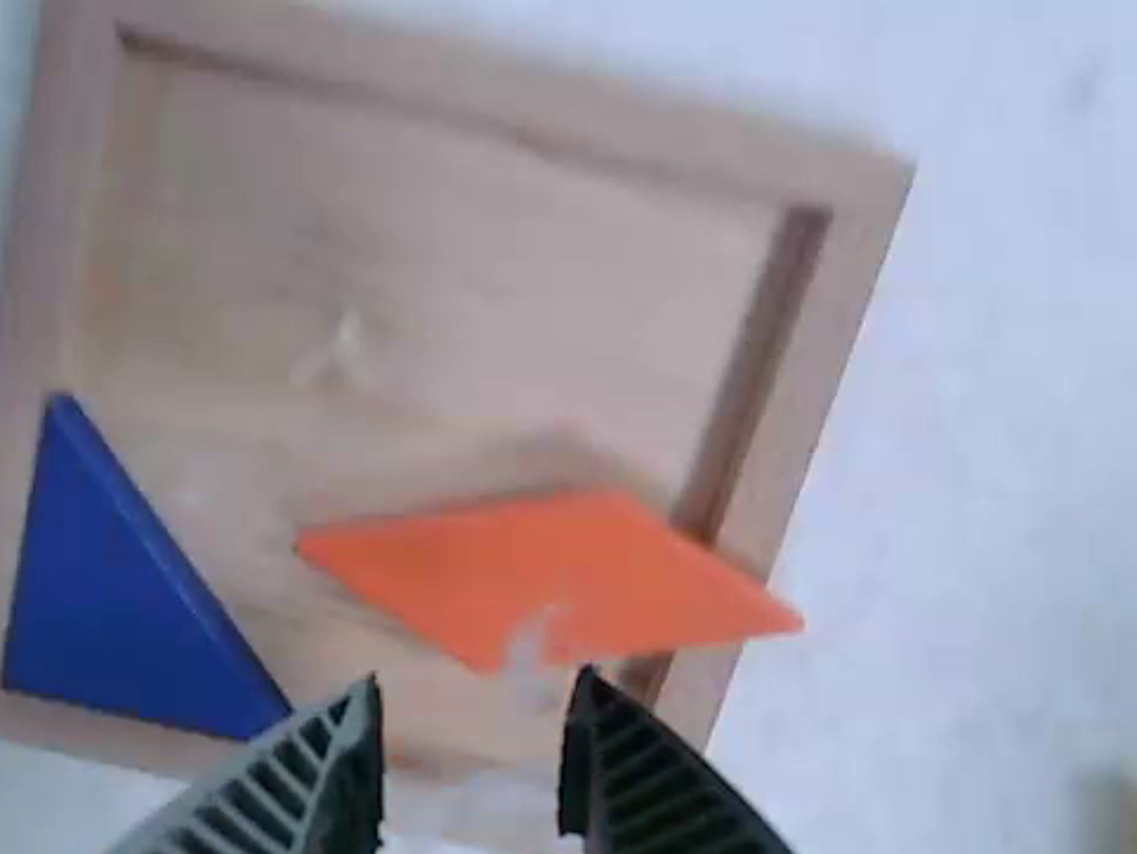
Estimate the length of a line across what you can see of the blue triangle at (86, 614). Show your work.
Real size ≈ 3.5 cm
Edges: (2, 674), (177, 550)
Size in the image = √((177 − 2)² + (674 − 550)²) = 214 px
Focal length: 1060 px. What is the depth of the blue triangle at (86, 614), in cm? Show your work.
Distance from the camera = focal length × real size / size in the image = 1060 × 3.5 / 214 = 17.3 cm
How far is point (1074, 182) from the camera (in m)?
0.154
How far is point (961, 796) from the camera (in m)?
0.179
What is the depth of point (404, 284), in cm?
15.8
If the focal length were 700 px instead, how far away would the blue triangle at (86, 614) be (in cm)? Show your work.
Distance from the camera = focal length × real size / size in the image = 700 × 3.5 / 214 = 11.4 cm
